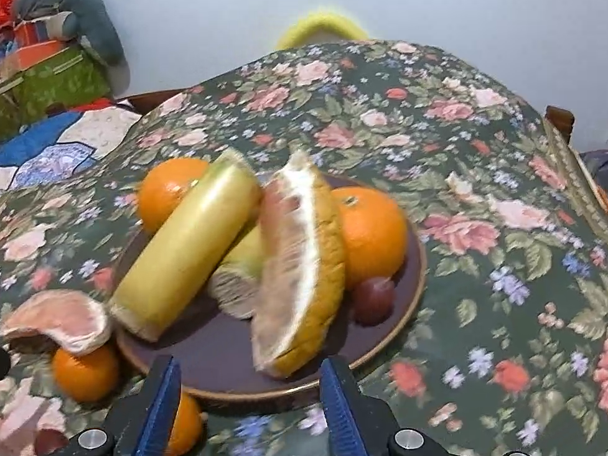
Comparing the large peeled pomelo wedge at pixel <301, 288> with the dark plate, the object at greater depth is the dark plate.
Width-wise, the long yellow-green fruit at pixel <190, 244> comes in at 3.7 cm.
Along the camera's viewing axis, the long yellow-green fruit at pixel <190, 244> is 19.9 cm out.
